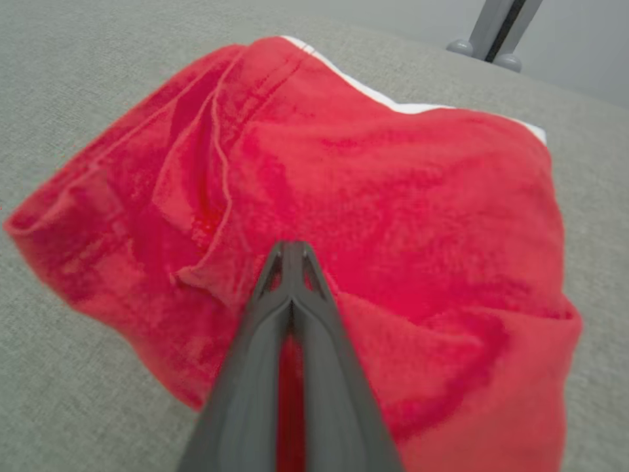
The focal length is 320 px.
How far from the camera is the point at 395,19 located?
49.2cm

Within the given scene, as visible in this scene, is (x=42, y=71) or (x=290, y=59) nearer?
(x=290, y=59)

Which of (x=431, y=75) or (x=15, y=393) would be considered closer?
(x=15, y=393)

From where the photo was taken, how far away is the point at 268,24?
0.25 meters

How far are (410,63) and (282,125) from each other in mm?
150

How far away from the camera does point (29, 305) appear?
117 millimetres

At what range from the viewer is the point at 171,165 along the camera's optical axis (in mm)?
116

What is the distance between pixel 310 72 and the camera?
0.15 meters

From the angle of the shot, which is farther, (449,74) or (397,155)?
(449,74)

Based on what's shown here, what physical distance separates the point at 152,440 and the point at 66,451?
0.094 feet

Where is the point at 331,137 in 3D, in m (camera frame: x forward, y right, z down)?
(0.131, 0.007, -0.040)

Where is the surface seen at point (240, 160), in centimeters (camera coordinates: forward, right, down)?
(12.2, -2.9, -3.0)

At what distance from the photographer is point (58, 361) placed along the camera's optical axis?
10.8cm

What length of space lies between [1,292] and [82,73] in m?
0.15

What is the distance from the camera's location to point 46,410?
0.332 feet

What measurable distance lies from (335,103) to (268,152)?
0.04 m

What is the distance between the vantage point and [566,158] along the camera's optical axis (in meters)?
0.18
